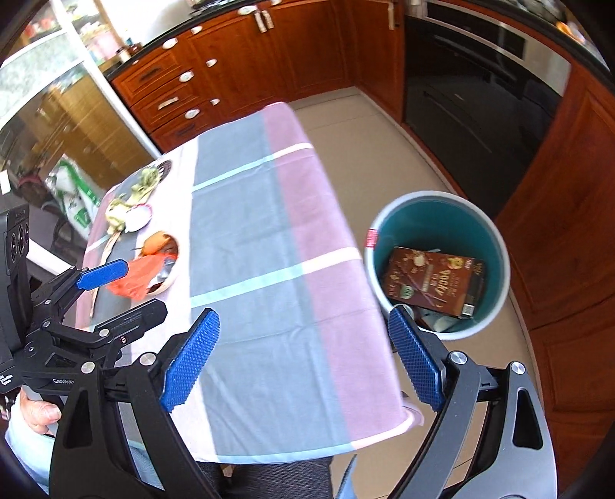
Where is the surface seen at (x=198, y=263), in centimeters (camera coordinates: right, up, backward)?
(-14.6, -2.2, -30.7)

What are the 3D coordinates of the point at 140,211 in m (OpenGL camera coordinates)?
(-0.312, 0.068, -0.370)

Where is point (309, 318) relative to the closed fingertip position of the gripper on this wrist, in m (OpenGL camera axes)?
(0.005, -0.039, -0.116)

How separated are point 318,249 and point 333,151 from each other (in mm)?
901

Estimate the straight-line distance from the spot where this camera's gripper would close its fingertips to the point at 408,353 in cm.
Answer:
6.3

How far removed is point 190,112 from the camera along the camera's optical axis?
104.6cm

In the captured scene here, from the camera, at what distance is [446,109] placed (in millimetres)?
571

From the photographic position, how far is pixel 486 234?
0.980 feet

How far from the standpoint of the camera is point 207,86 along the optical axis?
3.140 ft

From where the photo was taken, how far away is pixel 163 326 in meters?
0.274

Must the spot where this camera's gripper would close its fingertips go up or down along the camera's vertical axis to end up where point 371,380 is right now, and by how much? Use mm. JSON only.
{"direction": "down", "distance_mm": 96}

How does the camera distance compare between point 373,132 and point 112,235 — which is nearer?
point 112,235

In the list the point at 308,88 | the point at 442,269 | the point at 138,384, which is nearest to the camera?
the point at 138,384

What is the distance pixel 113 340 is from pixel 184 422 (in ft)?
0.685

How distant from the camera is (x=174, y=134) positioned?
1.124 meters

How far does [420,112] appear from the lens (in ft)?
2.410

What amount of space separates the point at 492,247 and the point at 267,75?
126.6cm

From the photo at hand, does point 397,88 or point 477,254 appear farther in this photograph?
point 397,88

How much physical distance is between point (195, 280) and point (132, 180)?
0.407 meters

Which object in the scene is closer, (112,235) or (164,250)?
(164,250)

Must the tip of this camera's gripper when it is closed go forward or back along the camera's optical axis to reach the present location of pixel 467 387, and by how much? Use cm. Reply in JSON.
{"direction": "back", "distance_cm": 7.9}

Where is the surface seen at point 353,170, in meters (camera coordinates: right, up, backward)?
(0.213, 0.332, -0.969)

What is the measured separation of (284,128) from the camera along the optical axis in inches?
16.02

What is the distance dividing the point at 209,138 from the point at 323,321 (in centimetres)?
44.7

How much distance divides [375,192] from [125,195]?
852 mm

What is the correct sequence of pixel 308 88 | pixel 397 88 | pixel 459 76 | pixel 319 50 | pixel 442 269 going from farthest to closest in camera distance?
pixel 308 88 → pixel 319 50 → pixel 397 88 → pixel 459 76 → pixel 442 269

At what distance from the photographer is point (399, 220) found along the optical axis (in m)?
0.379
